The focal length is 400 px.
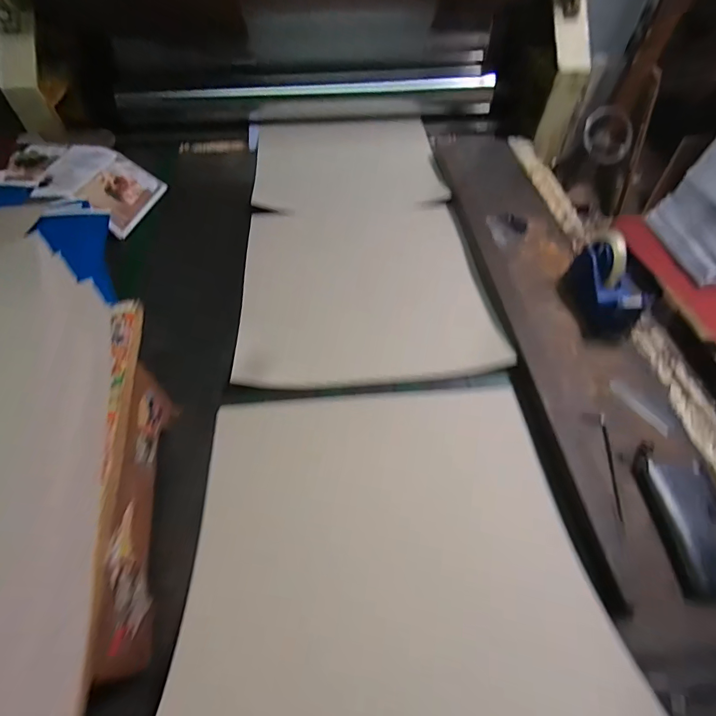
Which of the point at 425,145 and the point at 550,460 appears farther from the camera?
the point at 425,145

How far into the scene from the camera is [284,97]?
1100mm

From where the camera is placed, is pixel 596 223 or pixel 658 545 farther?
pixel 596 223

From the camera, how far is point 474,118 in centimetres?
115.0

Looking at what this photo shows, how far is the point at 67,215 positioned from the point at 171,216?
0.669ft

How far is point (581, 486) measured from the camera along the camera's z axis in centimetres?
50.1

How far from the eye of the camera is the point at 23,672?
0.272 meters

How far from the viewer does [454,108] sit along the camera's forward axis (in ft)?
3.778

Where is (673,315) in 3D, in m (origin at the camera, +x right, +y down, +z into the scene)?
(1.339, -0.181, 1.695)

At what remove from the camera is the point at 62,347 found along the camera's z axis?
0.412 meters

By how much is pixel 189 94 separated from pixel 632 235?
2.106 meters

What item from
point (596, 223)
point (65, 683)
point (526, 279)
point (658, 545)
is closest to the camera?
point (65, 683)

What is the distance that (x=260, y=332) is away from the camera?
0.698 m

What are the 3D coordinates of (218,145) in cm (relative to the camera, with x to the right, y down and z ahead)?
(-37.3, -56.7, 106.7)

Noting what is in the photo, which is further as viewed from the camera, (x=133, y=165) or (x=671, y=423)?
(x=133, y=165)

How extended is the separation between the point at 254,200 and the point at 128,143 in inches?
15.46

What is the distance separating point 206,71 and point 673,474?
141.2cm

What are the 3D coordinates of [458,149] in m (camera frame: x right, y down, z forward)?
(0.263, -0.546, 1.047)

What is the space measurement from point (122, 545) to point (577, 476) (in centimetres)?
53.4

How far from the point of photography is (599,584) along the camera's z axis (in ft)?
1.457

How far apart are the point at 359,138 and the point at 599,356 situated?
83.6cm

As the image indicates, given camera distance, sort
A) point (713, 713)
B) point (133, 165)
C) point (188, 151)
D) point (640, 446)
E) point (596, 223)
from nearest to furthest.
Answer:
point (713, 713)
point (640, 446)
point (133, 165)
point (188, 151)
point (596, 223)

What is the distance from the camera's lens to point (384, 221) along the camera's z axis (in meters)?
0.867
